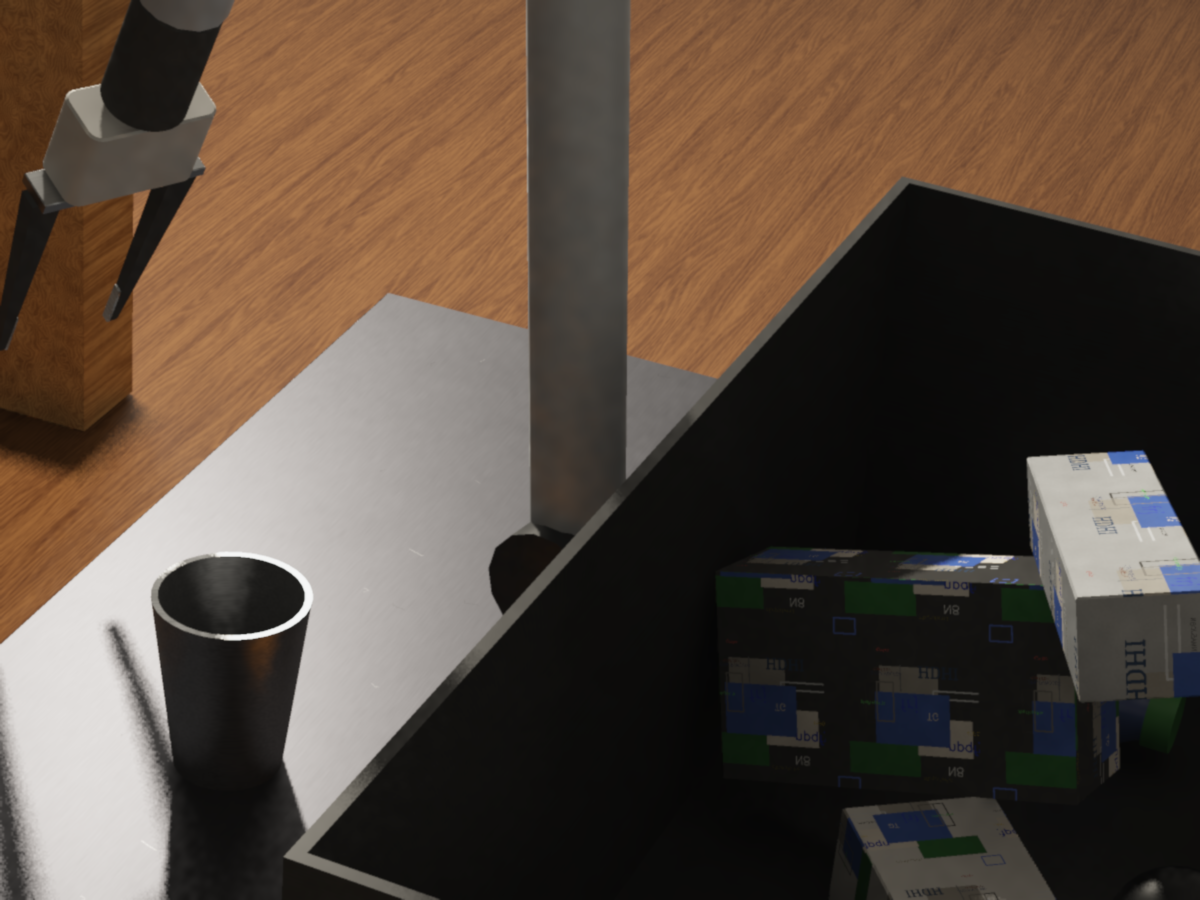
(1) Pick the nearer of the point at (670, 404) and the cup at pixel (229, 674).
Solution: cup at pixel (229, 674)
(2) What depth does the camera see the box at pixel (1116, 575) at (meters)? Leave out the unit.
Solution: 1.04
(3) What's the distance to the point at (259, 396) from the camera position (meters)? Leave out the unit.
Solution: 2.97
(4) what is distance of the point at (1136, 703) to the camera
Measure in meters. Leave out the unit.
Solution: 1.32
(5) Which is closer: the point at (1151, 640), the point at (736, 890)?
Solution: point at (1151, 640)
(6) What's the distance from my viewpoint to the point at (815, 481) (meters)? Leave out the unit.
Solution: 1.36
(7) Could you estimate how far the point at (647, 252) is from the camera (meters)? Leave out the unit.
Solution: 3.34
